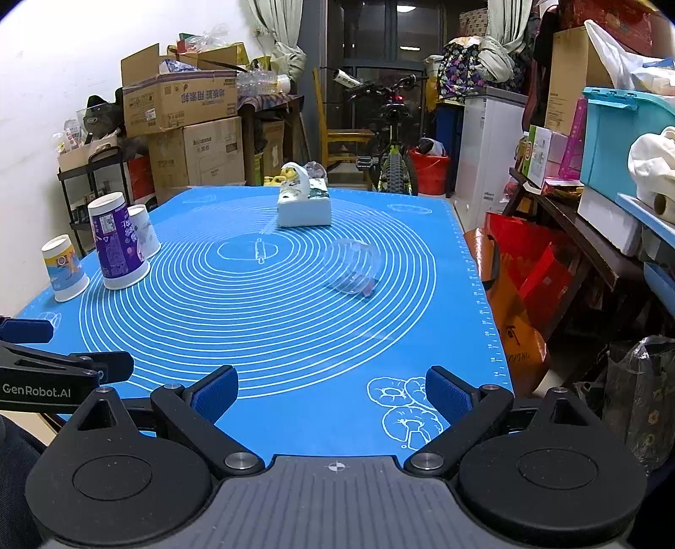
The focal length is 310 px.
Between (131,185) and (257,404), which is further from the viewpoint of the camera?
(131,185)

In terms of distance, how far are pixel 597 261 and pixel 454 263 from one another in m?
0.38

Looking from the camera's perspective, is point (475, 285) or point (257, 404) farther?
point (475, 285)

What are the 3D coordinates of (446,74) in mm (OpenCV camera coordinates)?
(747, -1528, 1674)

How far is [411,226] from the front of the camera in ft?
1.80

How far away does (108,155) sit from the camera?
3.070 feet

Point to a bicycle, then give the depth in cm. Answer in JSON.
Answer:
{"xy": [392, 139], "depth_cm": 119.0}

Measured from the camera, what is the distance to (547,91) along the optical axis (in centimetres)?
84.1

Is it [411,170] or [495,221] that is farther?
[411,170]

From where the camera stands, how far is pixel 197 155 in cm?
110.9

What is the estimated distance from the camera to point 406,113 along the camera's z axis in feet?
3.35

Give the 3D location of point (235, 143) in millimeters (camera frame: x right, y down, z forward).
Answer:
(-486, -725, 1314)

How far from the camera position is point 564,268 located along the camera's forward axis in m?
0.69

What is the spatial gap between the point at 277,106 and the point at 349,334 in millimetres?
1692

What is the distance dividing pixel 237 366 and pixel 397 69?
11.072 feet

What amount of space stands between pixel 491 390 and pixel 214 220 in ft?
1.94

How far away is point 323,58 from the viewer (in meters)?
2.03

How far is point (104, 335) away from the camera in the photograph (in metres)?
0.30
